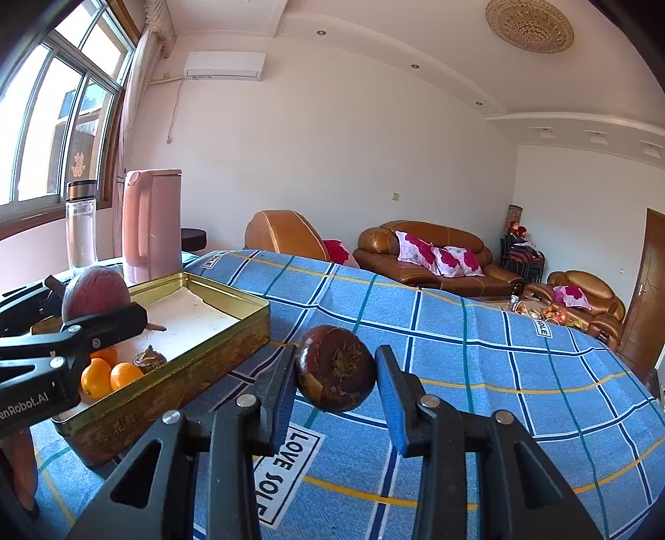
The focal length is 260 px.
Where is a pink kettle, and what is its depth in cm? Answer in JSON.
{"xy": [151, 207], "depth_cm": 34.7}
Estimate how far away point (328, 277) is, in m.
0.425
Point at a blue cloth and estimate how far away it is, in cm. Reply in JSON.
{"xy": [476, 355], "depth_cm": 29.9}
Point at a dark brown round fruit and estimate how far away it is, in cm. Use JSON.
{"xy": [336, 368], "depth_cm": 10.4}
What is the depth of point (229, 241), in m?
2.374
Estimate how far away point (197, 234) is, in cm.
184.9
